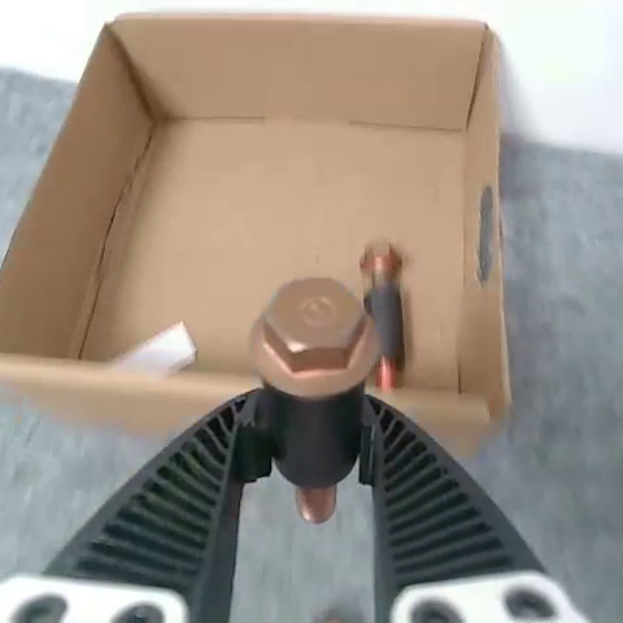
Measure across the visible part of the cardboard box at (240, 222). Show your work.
Physical size: about 20.3 cm
Opposite edges: (22, 217), (498, 230)
Apparent size = sqrt((498 - 22)^2 + (230 - 217)^2) = 476 px
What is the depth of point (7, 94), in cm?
37.8
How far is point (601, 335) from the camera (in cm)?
28.7
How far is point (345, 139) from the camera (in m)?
0.343
